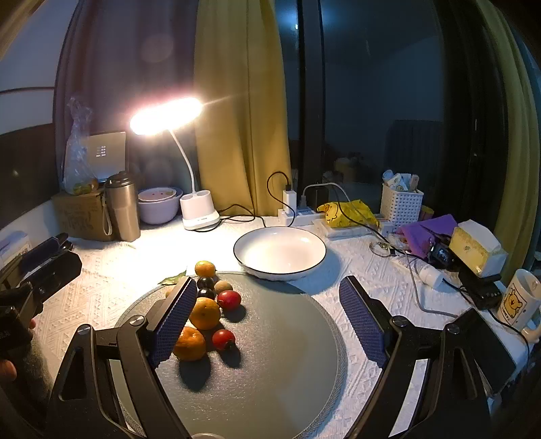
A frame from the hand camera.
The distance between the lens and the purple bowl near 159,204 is 49.3 cm.
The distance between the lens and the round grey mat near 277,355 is 21.2 cm.
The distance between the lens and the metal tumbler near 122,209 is 40.6 cm.
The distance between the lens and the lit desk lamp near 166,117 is 36.4 cm.
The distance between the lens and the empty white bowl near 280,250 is 43.1 cm.
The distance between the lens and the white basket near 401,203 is 45.3 cm.
